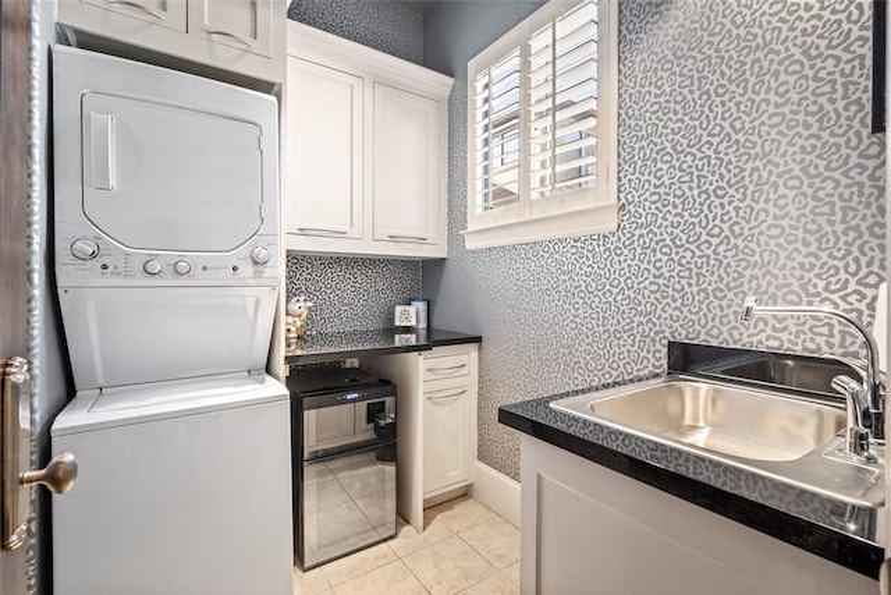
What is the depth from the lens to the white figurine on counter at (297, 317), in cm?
221.3
